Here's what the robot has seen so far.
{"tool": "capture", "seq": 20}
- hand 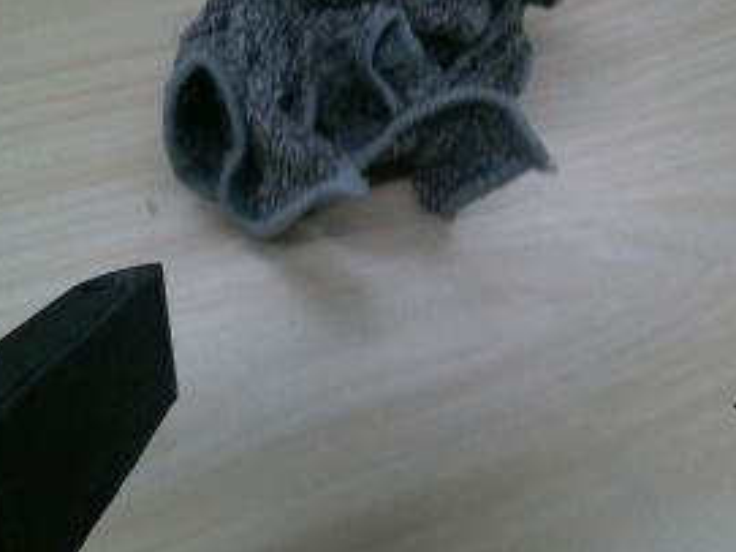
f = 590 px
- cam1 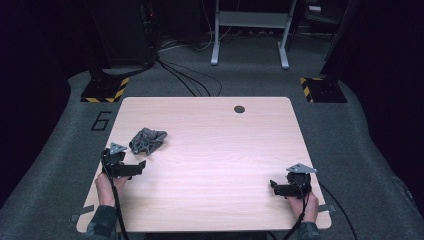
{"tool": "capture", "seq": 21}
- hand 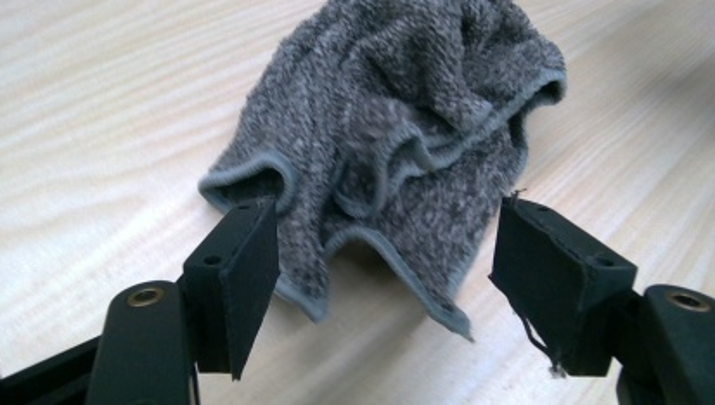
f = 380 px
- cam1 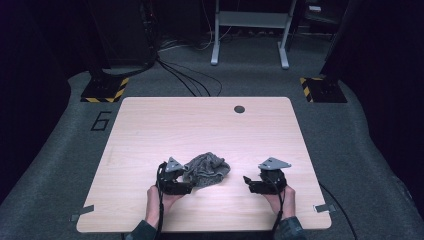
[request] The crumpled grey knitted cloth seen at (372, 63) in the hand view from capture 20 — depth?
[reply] About 6.4 inches
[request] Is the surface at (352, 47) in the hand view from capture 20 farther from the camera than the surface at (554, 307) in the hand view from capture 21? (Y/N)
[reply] Y
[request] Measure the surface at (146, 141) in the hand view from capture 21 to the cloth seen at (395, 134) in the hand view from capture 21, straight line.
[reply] About 4.3 inches
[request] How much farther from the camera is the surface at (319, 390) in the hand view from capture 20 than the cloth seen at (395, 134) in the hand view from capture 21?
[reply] 0.8 inches
